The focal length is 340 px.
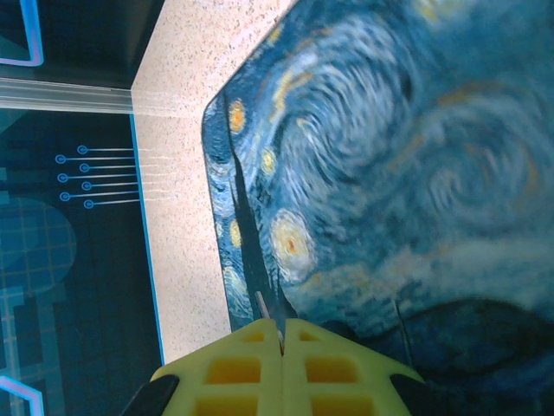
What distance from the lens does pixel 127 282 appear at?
691 millimetres

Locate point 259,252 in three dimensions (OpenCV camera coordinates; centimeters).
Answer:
(-0.7, 1.6, 13.4)

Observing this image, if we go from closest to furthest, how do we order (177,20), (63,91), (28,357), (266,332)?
1. (266,332)
2. (177,20)
3. (28,357)
4. (63,91)

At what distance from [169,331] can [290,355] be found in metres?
0.57

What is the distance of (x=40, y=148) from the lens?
635 millimetres

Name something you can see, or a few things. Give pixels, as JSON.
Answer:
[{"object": "key", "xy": [265, 311]}]

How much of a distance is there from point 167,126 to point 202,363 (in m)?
0.45

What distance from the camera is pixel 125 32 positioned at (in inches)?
20.38

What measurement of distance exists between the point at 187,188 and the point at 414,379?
391 millimetres

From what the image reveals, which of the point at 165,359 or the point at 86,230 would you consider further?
the point at 86,230

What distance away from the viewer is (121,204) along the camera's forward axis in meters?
0.70

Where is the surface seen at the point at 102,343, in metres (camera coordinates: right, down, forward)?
(-0.342, 0.257, 0.654)

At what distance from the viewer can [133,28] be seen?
512 mm

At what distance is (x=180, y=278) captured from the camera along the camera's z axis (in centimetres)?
48.6

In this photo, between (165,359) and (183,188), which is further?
(165,359)

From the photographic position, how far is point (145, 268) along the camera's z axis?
712 millimetres

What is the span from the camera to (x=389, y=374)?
0.06 metres

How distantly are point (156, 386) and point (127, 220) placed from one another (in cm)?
70.7
